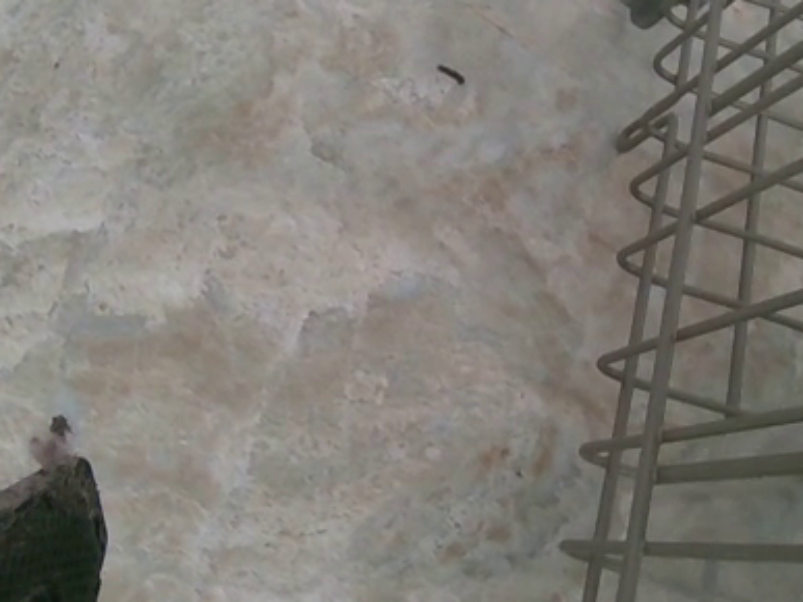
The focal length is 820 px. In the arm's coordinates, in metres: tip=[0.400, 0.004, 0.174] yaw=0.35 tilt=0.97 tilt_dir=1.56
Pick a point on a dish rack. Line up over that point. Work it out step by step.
Dish rack: pixel (716, 237)
Spot straight below the gripper: (228, 539)
Offset right in the image ≈ 0.196 m
Offset up in the image ≈ 0.125 m
Image right, in the arm's axes = (cos(yaw), sin(yaw)) = (cos(0.35), sin(0.35)) = (0.939, 0.343)
Image up, in the arm's axes = (-sin(yaw), cos(yaw)) = (-0.343, 0.939)
Move = offset right × image right + offset up × image up = 0.196 × (0.939, 0.343) + 0.125 × (-0.343, 0.939) = (0.141, 0.185) m
Target = tip + move = (0.400, 0.004) + (0.141, 0.185) = (0.541, 0.189) m
Length of the move = √(0.141² + 0.185²) = 0.233 m
Lined up before moving (within 0.02 m)? 0.233 ≥ 0.02, so no
